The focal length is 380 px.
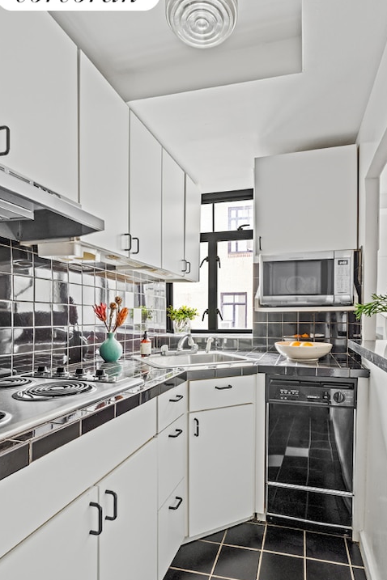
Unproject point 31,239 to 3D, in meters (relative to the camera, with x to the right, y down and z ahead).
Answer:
(-0.67, -0.20, 1.65)

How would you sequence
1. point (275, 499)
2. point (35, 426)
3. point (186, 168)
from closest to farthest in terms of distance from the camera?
point (35, 426)
point (275, 499)
point (186, 168)

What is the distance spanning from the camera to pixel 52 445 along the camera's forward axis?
0.92m

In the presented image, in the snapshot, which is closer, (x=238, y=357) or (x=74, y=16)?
(x=74, y=16)

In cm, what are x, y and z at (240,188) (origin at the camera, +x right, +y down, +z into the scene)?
(42, -87, 334)

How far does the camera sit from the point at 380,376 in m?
1.63

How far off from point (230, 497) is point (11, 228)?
5.67 ft

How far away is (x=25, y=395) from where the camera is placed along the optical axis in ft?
4.10

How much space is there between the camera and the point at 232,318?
3.22m

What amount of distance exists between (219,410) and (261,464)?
456 mm

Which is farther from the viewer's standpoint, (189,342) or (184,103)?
(189,342)

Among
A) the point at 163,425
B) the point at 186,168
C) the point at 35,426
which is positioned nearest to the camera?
the point at 35,426

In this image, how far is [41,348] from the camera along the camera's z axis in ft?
5.81

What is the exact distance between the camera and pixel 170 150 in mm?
2741

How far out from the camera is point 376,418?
5.58 ft

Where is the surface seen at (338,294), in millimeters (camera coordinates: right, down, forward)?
(915, 31, 2317)

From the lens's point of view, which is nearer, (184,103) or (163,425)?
(163,425)

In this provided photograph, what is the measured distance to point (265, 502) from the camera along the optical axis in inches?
81.3

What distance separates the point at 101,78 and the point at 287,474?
222 cm

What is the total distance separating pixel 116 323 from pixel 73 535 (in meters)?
1.25

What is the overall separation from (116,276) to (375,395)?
1.65 meters

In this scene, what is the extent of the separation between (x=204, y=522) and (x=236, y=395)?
698 millimetres

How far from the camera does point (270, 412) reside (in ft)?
6.88
